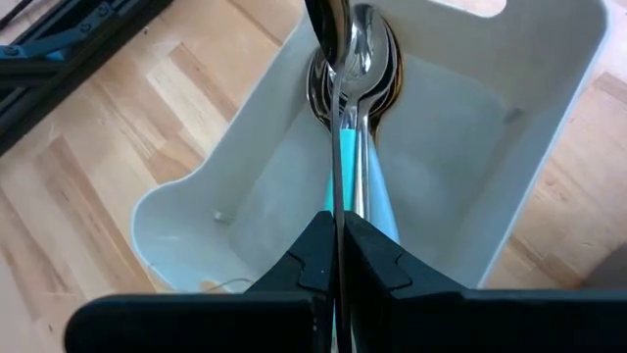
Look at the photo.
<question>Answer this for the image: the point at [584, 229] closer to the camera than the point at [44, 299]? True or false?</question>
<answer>True.</answer>
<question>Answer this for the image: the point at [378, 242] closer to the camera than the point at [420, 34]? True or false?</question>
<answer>True.</answer>
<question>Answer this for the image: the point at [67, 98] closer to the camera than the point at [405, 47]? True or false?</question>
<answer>False.</answer>
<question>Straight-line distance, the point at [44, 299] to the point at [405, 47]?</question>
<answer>32.0 cm.</answer>
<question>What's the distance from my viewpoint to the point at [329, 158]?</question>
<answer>21.1 cm.</answer>
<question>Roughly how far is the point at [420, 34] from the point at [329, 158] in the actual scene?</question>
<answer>10.0 cm.</answer>
